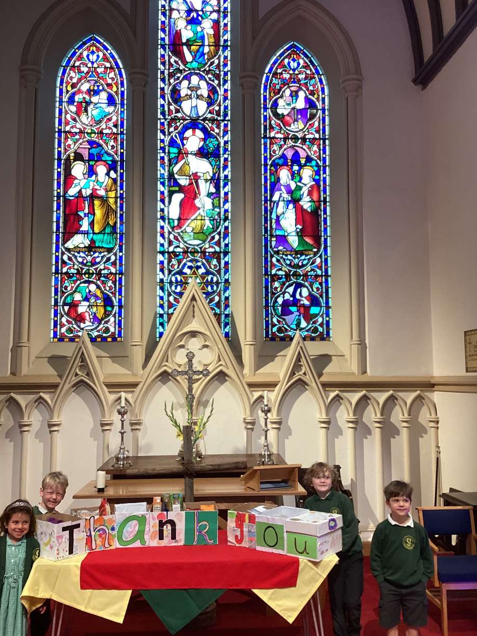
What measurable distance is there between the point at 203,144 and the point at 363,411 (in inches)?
134

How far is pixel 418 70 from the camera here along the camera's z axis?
678 centimetres

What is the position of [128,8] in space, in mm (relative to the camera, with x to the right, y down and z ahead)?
(-1215, -3431, 7016)

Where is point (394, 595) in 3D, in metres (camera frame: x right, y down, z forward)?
(0.88, 1.56, 3.59)

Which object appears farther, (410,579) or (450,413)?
(450,413)

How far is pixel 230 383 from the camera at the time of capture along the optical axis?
6.26 metres

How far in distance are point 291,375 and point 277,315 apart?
0.90m

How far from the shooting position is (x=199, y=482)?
16.1ft

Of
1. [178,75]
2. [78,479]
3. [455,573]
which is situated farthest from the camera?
[178,75]

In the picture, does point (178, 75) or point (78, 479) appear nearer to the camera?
point (78, 479)

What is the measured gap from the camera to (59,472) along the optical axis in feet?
12.6

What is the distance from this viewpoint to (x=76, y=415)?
242 inches

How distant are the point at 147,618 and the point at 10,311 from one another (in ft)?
11.2

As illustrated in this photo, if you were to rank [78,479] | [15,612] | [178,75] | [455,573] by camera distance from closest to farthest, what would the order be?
1. [15,612]
2. [455,573]
3. [78,479]
4. [178,75]

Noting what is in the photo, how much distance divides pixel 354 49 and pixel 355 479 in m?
4.62

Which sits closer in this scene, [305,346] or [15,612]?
[15,612]

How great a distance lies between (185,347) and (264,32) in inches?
144

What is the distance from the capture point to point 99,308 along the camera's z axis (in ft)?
22.4

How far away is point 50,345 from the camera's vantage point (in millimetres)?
6674

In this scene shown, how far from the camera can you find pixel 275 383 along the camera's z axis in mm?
6440

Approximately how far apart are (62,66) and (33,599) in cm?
585

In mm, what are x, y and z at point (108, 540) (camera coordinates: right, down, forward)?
(-702, 1204, 3464)

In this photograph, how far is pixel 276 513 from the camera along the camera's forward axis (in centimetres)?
355
